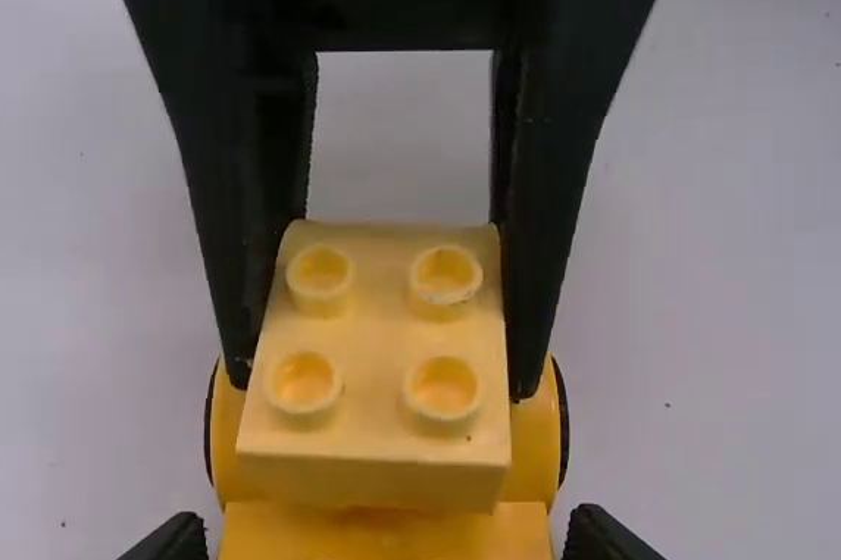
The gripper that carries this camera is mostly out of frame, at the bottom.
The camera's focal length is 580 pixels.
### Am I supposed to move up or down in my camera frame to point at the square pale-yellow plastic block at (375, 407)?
Up

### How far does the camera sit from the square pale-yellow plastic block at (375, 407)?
74 millimeters

